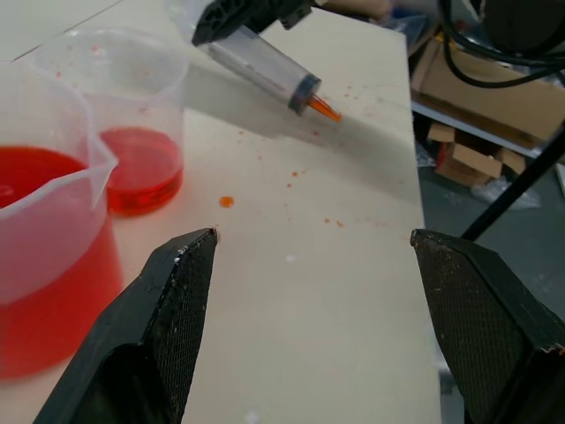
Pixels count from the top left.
quick q: the spot at (472, 335) under 4 inches from the cam? Reply YES or NO.
YES
Depth estimate for the spot at (151, 180), please. A rough figure will do.
9 inches
The spot at (151, 180) to the spot at (485, 334), how far? A rough figure will do.
8 inches
the depth at the spot at (362, 230)? A rough figure will do.
10 inches
